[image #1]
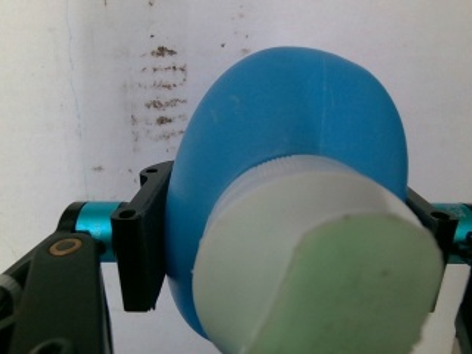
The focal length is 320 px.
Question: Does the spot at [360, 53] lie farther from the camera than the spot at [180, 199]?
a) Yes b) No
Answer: a) Yes

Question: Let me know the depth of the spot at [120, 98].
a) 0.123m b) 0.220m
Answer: b) 0.220m

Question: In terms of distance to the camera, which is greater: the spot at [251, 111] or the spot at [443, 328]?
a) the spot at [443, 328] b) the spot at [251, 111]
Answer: a) the spot at [443, 328]

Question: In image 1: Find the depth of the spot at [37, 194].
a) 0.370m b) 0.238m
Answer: b) 0.238m

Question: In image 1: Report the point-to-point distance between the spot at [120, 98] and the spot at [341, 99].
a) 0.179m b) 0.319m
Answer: a) 0.179m

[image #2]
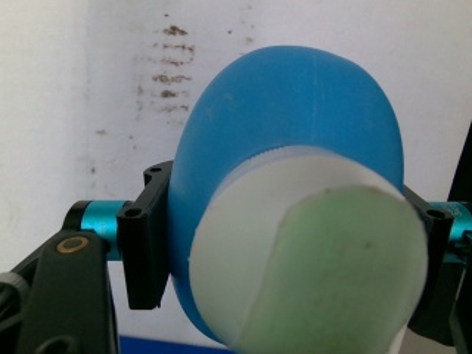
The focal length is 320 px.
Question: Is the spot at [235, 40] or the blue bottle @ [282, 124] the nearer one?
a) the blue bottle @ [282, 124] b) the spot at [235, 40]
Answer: a) the blue bottle @ [282, 124]

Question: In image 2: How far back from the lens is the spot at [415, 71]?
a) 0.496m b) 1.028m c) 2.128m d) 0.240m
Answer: d) 0.240m

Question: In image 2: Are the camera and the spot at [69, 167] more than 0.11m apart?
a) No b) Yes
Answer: b) Yes

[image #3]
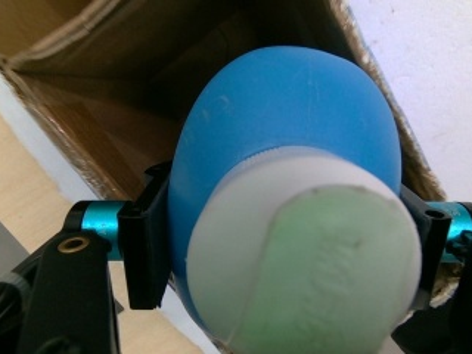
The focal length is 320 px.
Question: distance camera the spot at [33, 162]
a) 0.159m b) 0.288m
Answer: b) 0.288m

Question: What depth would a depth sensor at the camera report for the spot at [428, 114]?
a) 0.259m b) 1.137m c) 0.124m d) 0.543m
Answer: a) 0.259m

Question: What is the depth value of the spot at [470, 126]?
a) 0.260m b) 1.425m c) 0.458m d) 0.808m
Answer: a) 0.260m

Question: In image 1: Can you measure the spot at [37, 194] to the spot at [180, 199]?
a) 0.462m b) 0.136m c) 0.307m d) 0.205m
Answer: d) 0.205m

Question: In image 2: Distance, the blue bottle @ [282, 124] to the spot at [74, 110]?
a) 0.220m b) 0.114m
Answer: a) 0.220m

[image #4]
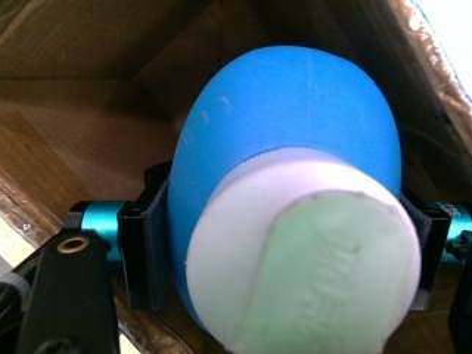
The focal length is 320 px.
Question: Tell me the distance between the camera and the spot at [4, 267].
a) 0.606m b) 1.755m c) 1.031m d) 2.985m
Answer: c) 1.031m

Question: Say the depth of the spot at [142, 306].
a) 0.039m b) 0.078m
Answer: b) 0.078m

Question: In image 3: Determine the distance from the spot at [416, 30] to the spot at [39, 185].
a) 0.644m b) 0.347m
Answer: b) 0.347m

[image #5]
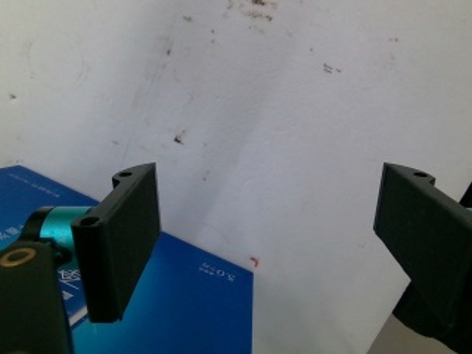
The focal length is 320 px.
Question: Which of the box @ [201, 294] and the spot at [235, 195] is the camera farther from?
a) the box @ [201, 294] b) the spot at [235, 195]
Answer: b) the spot at [235, 195]

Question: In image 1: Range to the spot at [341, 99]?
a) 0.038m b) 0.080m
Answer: b) 0.080m

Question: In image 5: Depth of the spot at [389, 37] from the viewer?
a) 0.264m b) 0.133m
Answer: a) 0.264m

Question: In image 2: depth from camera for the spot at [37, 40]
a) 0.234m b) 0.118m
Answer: a) 0.234m

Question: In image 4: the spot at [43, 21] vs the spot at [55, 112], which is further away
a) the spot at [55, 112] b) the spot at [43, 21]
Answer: a) the spot at [55, 112]

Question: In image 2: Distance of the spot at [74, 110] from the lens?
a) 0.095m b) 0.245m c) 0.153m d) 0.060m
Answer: b) 0.245m

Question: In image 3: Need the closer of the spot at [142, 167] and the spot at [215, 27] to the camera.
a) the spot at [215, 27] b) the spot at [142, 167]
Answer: b) the spot at [142, 167]

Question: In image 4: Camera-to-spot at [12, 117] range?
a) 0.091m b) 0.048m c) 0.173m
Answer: a) 0.091m

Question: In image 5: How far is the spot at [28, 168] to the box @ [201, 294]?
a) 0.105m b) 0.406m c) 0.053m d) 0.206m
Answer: d) 0.206m

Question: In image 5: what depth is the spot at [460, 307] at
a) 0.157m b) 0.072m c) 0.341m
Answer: b) 0.072m

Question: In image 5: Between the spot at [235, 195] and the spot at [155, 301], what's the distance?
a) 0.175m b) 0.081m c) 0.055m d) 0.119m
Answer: d) 0.119m

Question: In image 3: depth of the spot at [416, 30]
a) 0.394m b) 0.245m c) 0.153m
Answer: b) 0.245m

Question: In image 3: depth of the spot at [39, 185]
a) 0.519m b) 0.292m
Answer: b) 0.292m

